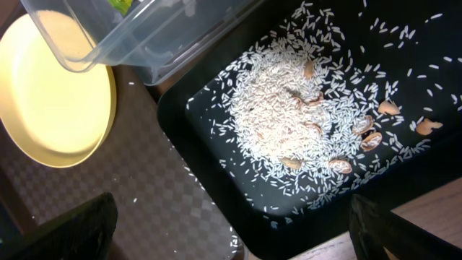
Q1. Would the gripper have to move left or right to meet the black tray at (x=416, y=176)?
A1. right

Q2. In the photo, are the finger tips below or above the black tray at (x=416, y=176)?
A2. below

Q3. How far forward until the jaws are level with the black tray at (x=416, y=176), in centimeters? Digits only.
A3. 8.3

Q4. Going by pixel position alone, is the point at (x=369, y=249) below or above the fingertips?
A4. below

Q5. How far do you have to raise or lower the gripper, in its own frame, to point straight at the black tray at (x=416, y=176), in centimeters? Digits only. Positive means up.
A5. -4.1

